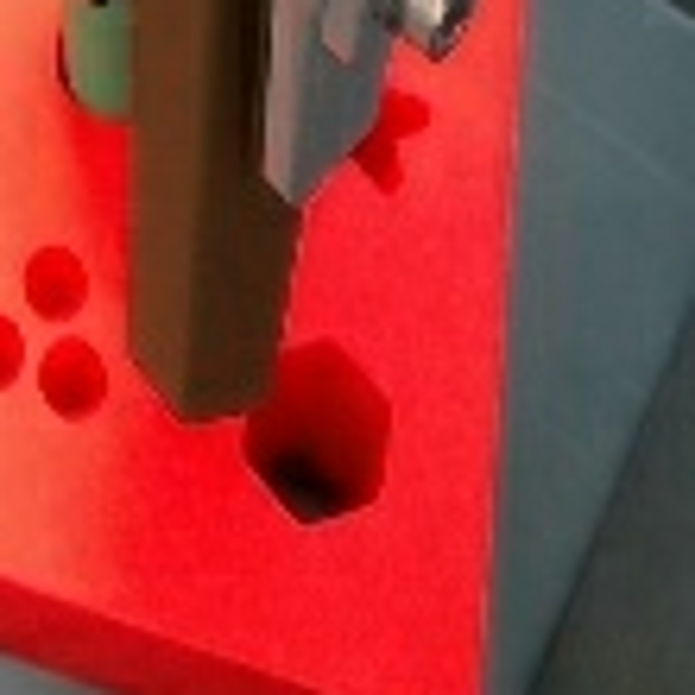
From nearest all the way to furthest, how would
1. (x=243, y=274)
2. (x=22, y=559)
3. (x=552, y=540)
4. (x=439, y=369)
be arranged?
(x=243, y=274), (x=22, y=559), (x=439, y=369), (x=552, y=540)

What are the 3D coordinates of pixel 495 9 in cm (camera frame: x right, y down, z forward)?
(4.2, -7.3, 29.0)

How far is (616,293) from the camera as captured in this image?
12.75 inches

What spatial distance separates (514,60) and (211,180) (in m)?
0.15

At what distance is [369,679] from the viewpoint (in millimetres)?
214

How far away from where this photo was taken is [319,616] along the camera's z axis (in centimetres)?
21.6

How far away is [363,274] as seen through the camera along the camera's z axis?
0.25 metres

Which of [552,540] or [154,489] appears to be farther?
[552,540]

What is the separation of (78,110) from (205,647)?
111 mm

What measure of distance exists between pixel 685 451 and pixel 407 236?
9.1cm

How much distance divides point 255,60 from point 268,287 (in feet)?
0.14

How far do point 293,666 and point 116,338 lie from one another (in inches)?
2.73

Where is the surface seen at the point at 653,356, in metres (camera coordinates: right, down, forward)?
(0.090, 0.001, 0.318)

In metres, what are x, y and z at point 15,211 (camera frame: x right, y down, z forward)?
(-0.083, -0.025, 0.237)

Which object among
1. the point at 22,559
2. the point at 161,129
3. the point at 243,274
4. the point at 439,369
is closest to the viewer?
the point at 161,129

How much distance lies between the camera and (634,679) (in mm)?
252

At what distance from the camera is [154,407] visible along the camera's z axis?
22.6 centimetres

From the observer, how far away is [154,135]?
0.15 m

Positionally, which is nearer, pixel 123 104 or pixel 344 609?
pixel 344 609

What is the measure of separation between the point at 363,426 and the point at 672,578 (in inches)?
3.20

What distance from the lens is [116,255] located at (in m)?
0.24

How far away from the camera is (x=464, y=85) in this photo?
10.90 inches

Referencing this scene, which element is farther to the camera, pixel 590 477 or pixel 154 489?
pixel 590 477
